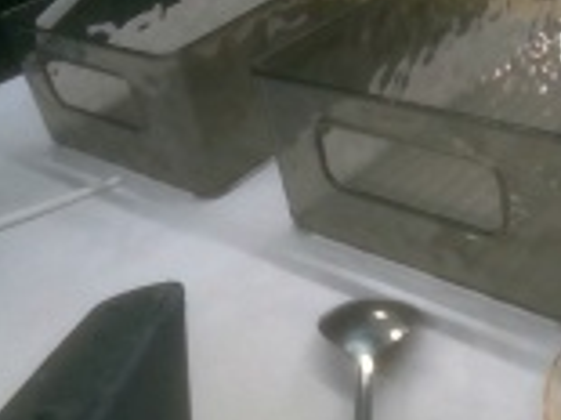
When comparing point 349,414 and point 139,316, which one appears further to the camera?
point 349,414

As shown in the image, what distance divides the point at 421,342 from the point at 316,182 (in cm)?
8.3

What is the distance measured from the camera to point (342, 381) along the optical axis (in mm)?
272

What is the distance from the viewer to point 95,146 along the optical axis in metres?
0.45

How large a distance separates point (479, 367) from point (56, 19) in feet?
1.07

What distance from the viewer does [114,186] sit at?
16.92 inches

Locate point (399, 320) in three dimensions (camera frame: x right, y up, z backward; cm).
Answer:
(4.5, -4.1, -28.7)

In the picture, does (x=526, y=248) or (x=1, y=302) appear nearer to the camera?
(x=526, y=248)

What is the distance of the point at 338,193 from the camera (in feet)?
1.05

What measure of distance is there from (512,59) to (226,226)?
0.673 ft

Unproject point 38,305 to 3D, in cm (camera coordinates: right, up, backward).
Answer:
(-10.5, -4.3, -35.1)

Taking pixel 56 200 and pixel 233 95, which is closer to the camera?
pixel 233 95

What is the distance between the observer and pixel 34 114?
0.54m

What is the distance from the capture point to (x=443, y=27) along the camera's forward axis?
41.1 cm

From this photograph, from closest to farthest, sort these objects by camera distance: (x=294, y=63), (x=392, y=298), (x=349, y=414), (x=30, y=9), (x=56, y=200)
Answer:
(x=349, y=414)
(x=392, y=298)
(x=294, y=63)
(x=56, y=200)
(x=30, y=9)

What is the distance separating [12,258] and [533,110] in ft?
0.89

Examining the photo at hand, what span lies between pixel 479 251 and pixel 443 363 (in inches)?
1.70

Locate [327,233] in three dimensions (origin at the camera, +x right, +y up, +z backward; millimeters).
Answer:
(21, -11, -343)

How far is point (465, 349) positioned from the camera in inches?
10.69

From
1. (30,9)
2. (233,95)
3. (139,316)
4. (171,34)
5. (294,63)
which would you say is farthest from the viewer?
(171,34)

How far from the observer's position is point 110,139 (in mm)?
434

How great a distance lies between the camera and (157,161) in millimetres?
411

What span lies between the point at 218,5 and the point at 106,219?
21.9cm
